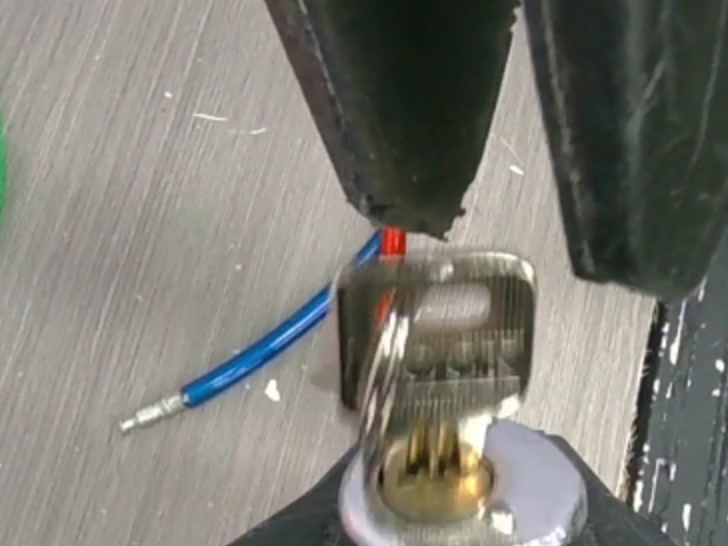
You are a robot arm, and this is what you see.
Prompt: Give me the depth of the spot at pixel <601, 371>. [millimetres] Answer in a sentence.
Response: The scene depth at the spot at pixel <601, 371> is 422 mm.

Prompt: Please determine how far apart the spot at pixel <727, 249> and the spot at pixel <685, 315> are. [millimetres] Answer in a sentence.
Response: The distance of the spot at pixel <727, 249> from the spot at pixel <685, 315> is about 51 mm.

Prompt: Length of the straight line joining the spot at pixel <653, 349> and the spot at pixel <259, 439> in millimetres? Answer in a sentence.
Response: The distance of the spot at pixel <653, 349> from the spot at pixel <259, 439> is about 222 mm.

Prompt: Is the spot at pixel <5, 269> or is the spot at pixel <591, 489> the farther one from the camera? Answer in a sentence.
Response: Measured from the camera, the farther of the spot at pixel <5, 269> and the spot at pixel <591, 489> is the spot at pixel <5, 269>.

